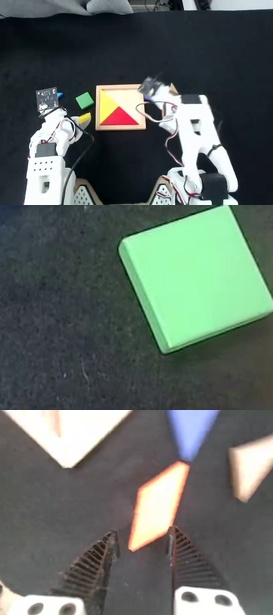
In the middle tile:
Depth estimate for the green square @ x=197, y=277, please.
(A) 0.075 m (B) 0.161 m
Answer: (B) 0.161 m
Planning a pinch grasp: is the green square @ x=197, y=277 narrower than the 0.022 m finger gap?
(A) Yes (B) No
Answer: (B) No
